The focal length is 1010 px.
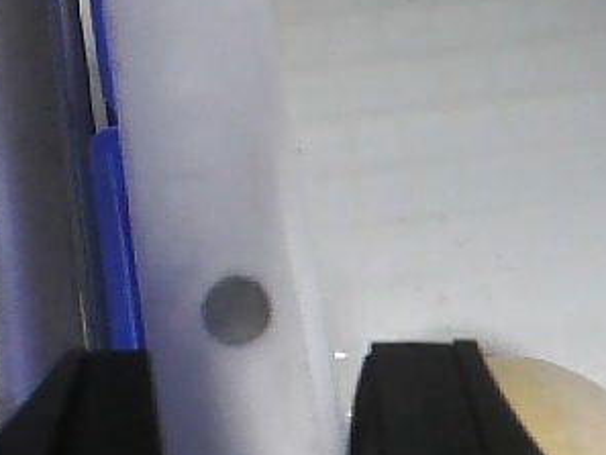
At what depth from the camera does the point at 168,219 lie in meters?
0.088

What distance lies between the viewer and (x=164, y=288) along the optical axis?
0.087 meters

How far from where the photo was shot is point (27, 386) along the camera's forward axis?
0.979 feet

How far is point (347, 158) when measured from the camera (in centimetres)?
31.4

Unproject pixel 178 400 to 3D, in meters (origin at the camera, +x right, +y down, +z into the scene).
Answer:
(-0.011, 0.015, 0.086)

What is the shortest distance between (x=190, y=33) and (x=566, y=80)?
0.853ft

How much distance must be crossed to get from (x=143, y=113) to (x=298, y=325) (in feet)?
0.080

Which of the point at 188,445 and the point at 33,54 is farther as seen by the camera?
the point at 33,54

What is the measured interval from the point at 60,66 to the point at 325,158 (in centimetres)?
9.4

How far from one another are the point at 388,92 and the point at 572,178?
65 millimetres

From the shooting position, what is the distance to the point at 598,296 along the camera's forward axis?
317 mm

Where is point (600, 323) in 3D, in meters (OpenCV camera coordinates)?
(0.091, 0.029, 0.315)

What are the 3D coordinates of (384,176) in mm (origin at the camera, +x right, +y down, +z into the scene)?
(26, -16, 316)

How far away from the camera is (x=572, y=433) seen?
24.0 centimetres

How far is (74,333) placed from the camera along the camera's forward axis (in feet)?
1.002

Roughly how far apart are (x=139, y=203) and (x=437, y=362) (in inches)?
1.32

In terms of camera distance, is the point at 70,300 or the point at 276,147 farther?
the point at 70,300

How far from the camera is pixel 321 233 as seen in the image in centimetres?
30.6

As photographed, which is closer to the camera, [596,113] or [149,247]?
[149,247]

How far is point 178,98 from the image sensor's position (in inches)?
3.62

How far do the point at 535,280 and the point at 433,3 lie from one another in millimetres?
96
